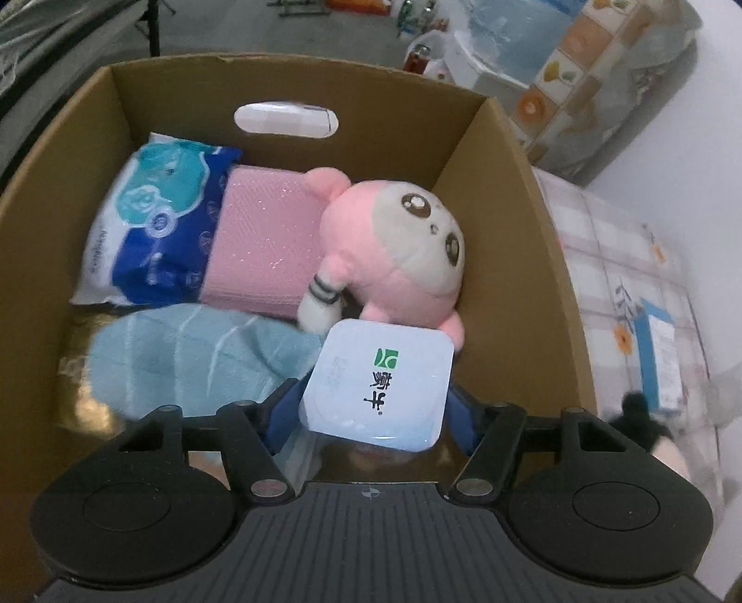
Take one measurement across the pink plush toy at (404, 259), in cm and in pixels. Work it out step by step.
Real size ≈ 8.1 cm
Edges: (324, 255), (463, 262)
Size in the image = √((463 − 324)² + (262 − 255)²) = 139 px
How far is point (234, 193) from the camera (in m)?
0.214
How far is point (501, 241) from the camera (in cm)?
18.6
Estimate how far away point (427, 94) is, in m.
0.206
